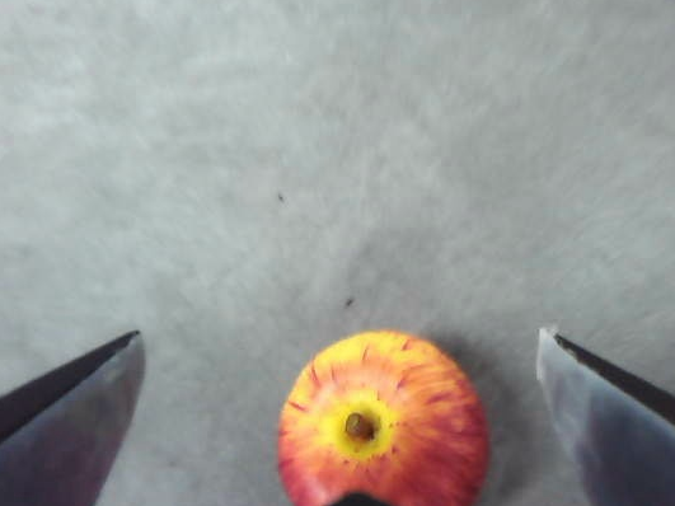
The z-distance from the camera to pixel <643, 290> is 236 millimeters.
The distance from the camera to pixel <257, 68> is 341 millimeters.
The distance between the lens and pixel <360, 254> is 275 millimeters.
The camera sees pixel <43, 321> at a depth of 304 millimeters.
